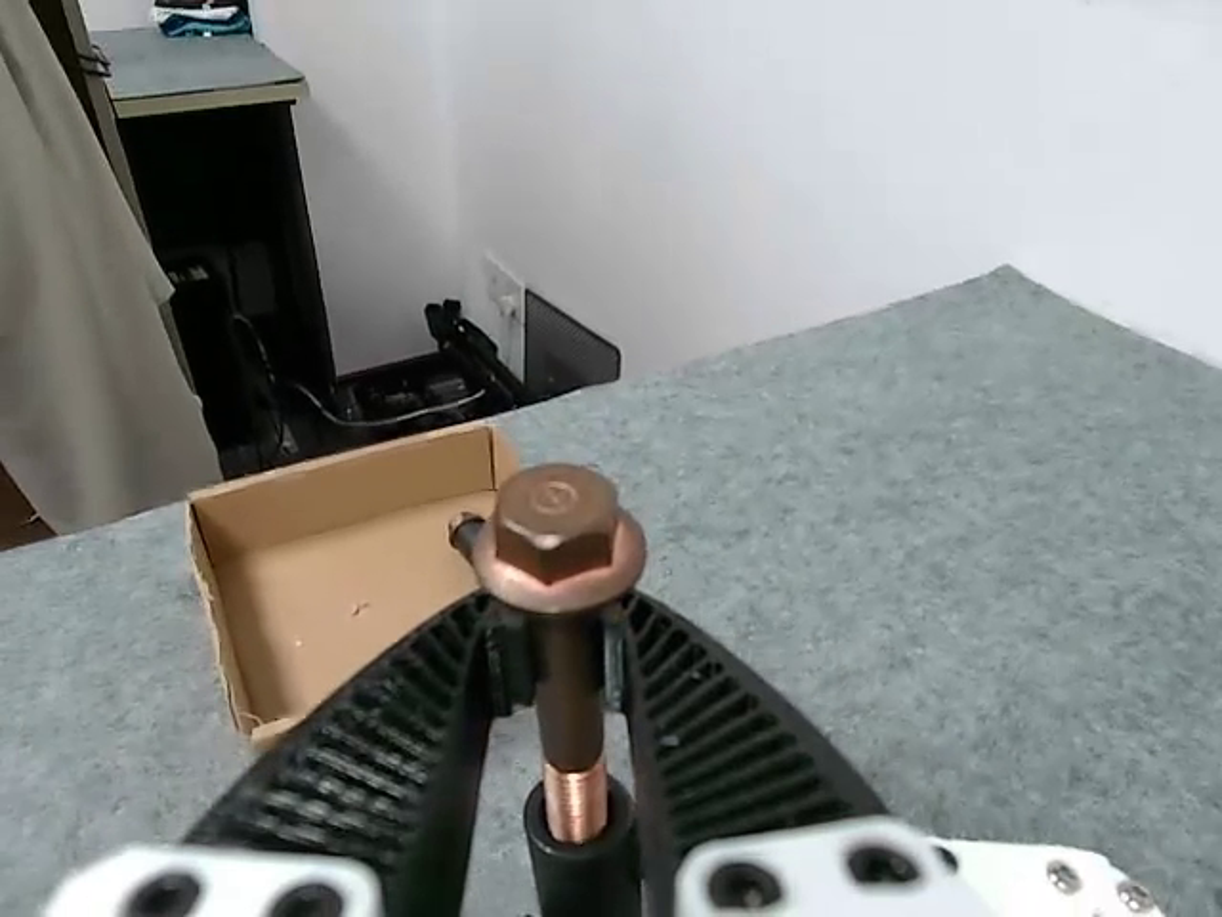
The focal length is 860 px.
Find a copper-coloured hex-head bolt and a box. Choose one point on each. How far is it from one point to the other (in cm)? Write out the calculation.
Copper-coloured hex-head bolt: at (558, 549), depth ≈ 11.4 cm
Box: at (325, 558), depth ≈ 43.9 cm
Difference across the image ≈ 13.6 cm
Depth difference = 43.9 − 11.4 = 32.5 cm
Total distance = √(difference across the image² + depth difference²) = √(13.6² + 32.5²) = 35.2 cm
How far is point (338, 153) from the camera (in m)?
1.60
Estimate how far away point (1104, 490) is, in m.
0.46
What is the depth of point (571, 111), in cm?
122.7
